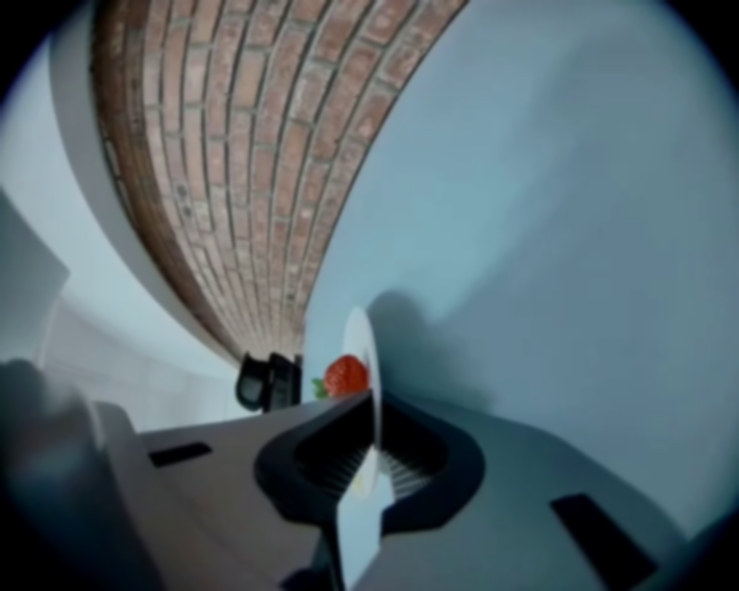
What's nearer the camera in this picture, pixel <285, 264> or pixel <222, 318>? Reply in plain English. Pixel <285, 264> is in front.
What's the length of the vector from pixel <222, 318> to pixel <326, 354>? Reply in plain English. The distance is about 98.8 centimetres.
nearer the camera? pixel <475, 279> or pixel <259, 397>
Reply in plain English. Closer: pixel <475, 279>
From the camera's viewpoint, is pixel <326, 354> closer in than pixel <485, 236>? no
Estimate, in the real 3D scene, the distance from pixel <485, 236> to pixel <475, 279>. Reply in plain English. Best guess: 2.2 centimetres.
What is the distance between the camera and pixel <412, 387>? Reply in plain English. It's about 11.2 centimetres away.
